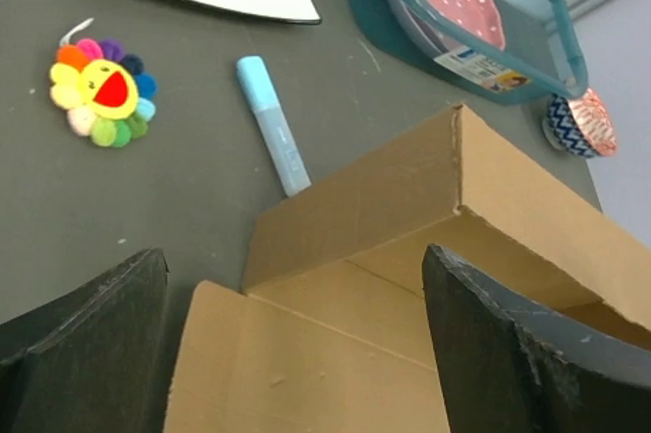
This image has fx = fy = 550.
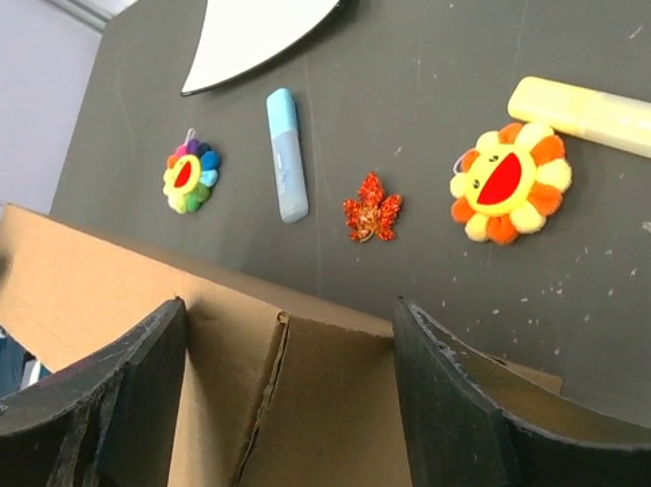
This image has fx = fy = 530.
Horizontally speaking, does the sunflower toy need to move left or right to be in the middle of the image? left
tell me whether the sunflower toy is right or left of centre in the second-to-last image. left
